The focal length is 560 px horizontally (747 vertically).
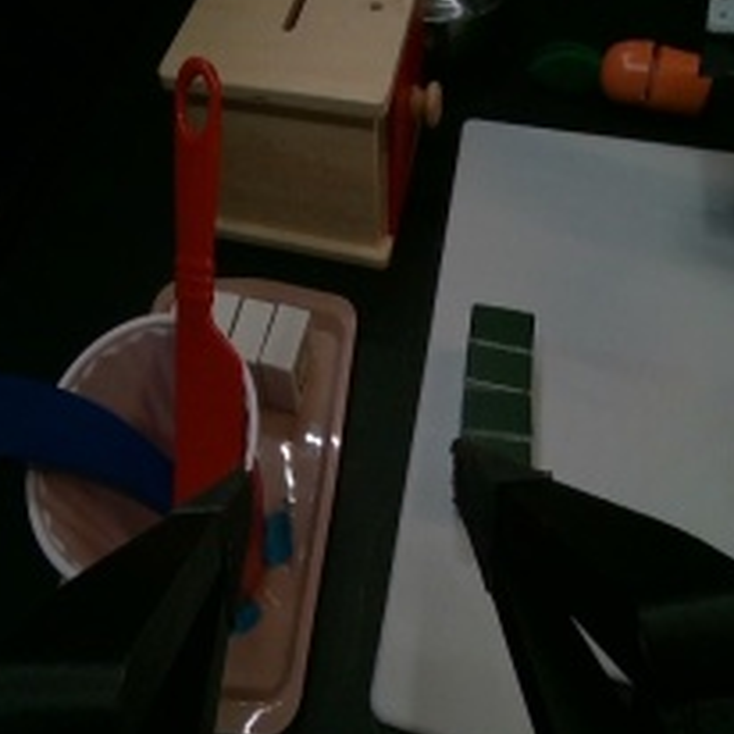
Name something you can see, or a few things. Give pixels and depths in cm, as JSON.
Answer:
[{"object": "tray", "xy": [308, 643], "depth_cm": 29.0}, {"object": "red spatula", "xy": [201, 269], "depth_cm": 24.2}, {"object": "red plastic cup", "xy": [137, 411], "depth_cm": 27.7}, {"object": "dark green block", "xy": [500, 375], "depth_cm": 31.9}]

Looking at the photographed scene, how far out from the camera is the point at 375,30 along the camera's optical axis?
14.05 inches

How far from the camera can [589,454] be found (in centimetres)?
34.0

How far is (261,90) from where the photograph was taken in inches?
13.40

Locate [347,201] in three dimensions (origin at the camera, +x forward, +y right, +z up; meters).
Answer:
(0.389, -0.014, 0.086)

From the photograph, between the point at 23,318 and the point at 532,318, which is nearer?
the point at 532,318

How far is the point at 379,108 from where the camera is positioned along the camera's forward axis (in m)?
0.327

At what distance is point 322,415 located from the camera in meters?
0.358

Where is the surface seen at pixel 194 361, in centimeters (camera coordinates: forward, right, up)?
(25.0, -7.8, 0.2)

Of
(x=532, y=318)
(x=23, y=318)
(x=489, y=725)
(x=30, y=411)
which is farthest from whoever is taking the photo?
(x=23, y=318)

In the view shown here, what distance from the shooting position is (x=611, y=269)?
0.401 meters

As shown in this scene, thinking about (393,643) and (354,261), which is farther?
(354,261)

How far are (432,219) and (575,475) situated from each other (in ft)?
0.591

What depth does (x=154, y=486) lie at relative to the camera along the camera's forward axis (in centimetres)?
26.3

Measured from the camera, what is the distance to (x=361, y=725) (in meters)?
0.281

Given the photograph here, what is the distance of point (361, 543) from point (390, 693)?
0.064m

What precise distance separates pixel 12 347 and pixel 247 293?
0.582ft

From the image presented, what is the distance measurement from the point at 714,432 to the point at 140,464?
0.327 m
